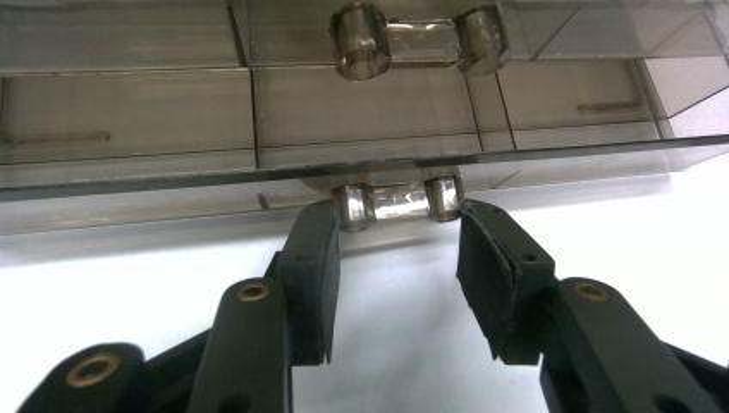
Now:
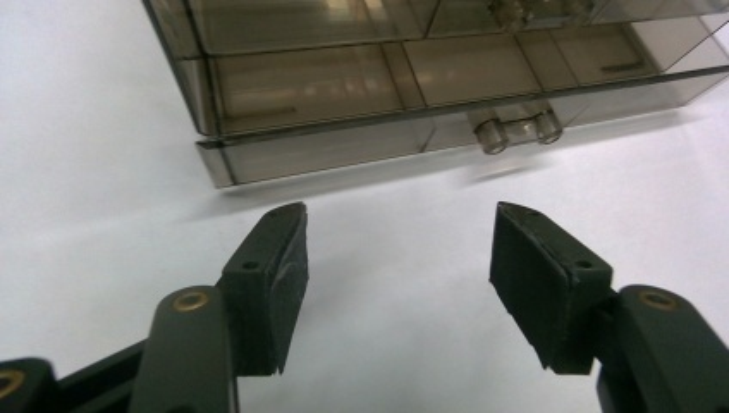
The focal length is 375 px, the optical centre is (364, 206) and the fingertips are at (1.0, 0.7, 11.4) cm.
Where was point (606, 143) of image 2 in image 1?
[554, 213]
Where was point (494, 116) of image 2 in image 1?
[362, 179]
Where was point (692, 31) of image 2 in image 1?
[714, 73]
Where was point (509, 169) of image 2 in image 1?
[401, 240]
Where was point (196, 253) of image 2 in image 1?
out of view
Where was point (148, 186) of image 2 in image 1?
out of view
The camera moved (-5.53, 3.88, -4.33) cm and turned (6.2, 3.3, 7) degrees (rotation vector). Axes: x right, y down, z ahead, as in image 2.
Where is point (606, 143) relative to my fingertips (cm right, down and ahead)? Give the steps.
In image 1: (554, 213)
Lens distortion: small
With the camera's turn undone = (554, 213) rotated by (-6.2, -3.3, -7) degrees = (530, 232)
Shift in y = 232 − 143 = 89 px
Pixels from centre = 232 − 206 = 26 px
Depth = (focal length × move down − pixels from centre × move ahead) ÷ shift = (375 × 3.88 − 26 × (-4.33)) ÷ 89 = (1455 − (-112.58)) ÷ 89 = 1567.58 ÷ 89 = 17.6 cm
Right of the camera = (x − centre x) × depth ÷ focal length = (606 − 364) × 17.6 ÷ 375 = 11.4 cm
Down from the camera = (y − centre y) × depth ÷ focal length = (143 − 206) × 17.6 ÷ 375 = -3.0 cm
Offset = (right, down, depth) − fingertips = (11.4, -3.0, 17.6) − (1.0, 0.7, 11.4) = (10.4, -3.7, 6.2) cm
Between the fingers? no
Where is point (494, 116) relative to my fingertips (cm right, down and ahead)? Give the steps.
In image 1: (362, 179)
Lens distortion: small
With the camera's turn undone = (362, 179) rotated by (-6.2, -3.3, -7) degrees = (340, 221)
Shift in x = 340 − 494 = -154 px
Pixels from centre = 340 − 364 = -24 px
Depth = (focal length × move right − pixels from centre × move ahead) ÷ shift = (375 × (-5.53) − (-24) × (-4.33)) ÷ (-154) = (-2073.75 − 103.92) ÷ (-154) = -2177.67 ÷ (-154) = 14.1 cm
Right of the camera = (x − centre x) × depth ÷ focal length = (494 − 364) × 14.1 ÷ 375 = 4.9 cm
Down from the camera = (y − centre y) × depth ÷ focal length = (116 − 206) × 14.1 ÷ 375 = -3.4 cm
Offset = (right, down, depth) − fingertips = (4.9, -3.4, 14.1) − (1.0, 0.7, 11.4) = (3.9, -4.1, 2.7) cm
Between the fingers? no
